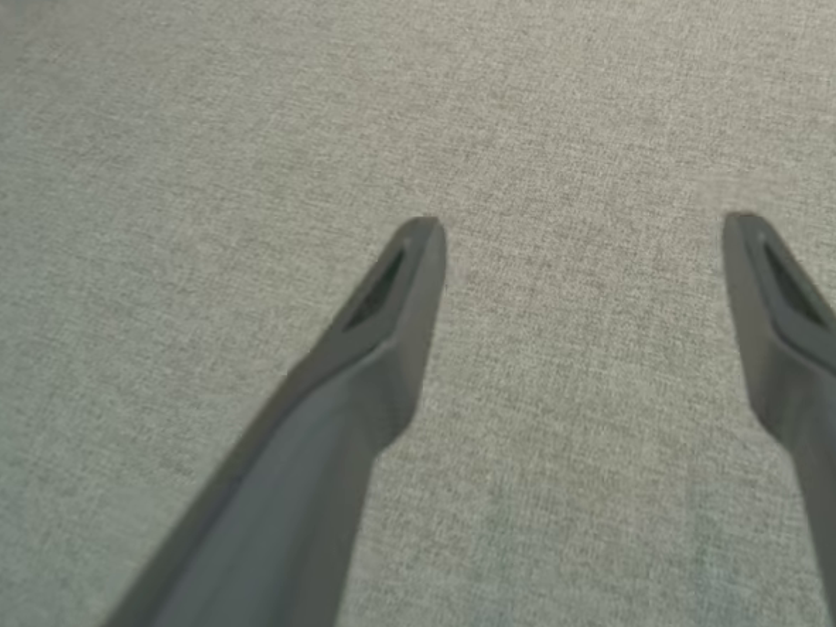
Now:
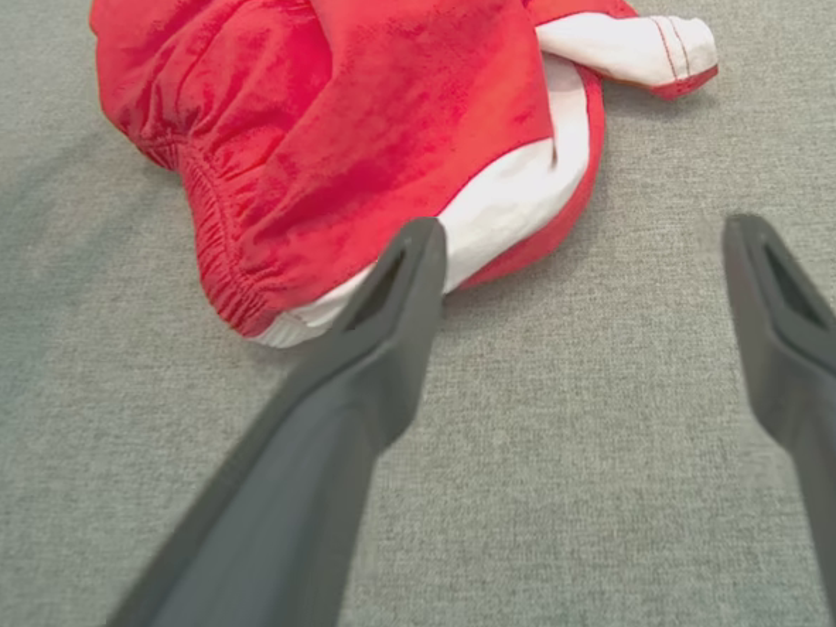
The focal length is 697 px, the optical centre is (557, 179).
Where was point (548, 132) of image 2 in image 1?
moved
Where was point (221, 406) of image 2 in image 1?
[492, 460]
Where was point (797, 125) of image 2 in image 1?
out of view
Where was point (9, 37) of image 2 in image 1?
out of view
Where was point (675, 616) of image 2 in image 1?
out of view
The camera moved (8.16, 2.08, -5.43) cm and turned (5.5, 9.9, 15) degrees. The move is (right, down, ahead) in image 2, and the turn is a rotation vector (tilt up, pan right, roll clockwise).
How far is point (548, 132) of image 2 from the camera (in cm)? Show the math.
In image 1: it moved, so can't triangulate
Depth ≈ 23.3 cm
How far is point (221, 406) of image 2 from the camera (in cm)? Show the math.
In image 1: (492, 460)
Lens distortion: small
With the camera's turn undone = (492, 460) rotated by (-5.5, -9.9, -15) degrees = (453, 572)
Shift in x = 453 - 221 = 232 px
Pixels from centre = 453 - 557 = -104 px
Depth = (focal length * move right - pixels from centre * move ahead) / shift = (697 * 8.16 - (-104) * (-5.43)) / 232 = (5687.52 - 564.72) / 232 = 5122.8 / 232 = 22.1 cm
